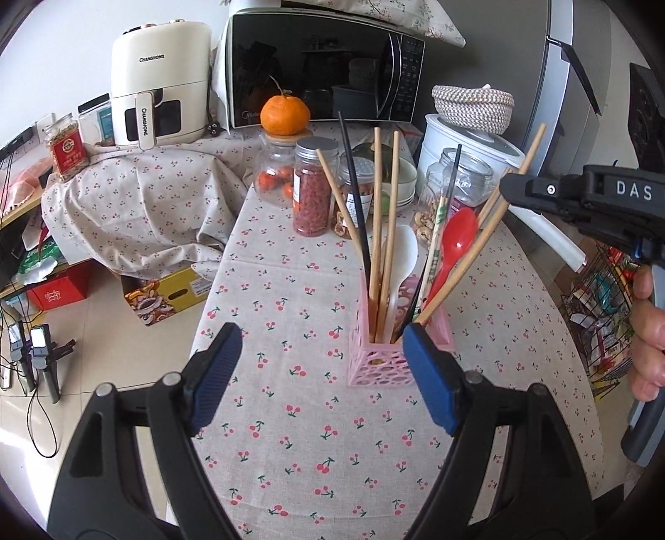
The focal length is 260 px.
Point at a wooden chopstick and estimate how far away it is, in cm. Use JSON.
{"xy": [322, 160], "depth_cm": 18.7}
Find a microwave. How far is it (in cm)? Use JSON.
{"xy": [356, 66], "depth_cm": 42.5}
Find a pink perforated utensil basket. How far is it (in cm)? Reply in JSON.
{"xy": [382, 364], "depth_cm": 20.1}
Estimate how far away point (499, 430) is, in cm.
19.2
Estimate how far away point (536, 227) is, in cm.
34.7
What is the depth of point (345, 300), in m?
0.32
